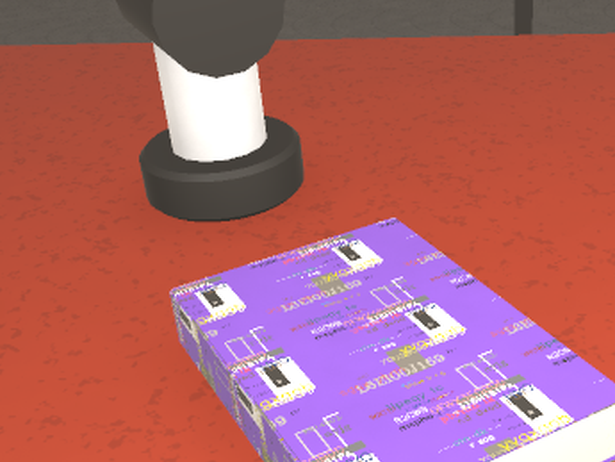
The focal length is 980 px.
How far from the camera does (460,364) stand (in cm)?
43.1

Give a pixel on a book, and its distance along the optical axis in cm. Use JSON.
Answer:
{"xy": [394, 391], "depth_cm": 41.9}

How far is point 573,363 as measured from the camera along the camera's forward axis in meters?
0.423

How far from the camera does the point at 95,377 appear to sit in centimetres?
50.9

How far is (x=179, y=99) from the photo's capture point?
0.636 m

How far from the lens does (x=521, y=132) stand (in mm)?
730

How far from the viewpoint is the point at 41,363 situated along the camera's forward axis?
52.6cm
